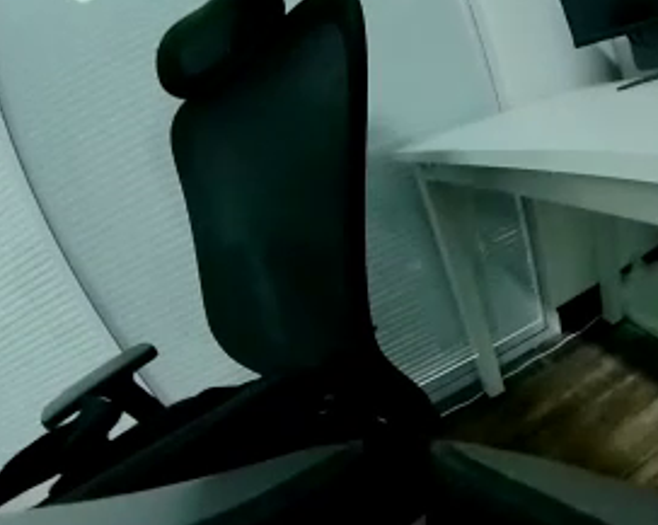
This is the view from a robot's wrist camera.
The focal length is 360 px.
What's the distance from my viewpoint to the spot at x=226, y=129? 58 centimeters
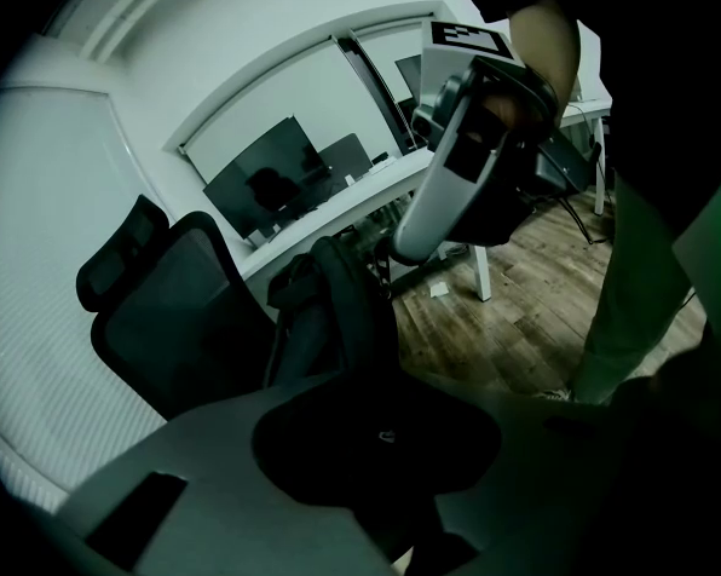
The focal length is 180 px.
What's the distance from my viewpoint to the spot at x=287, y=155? 76 centimeters
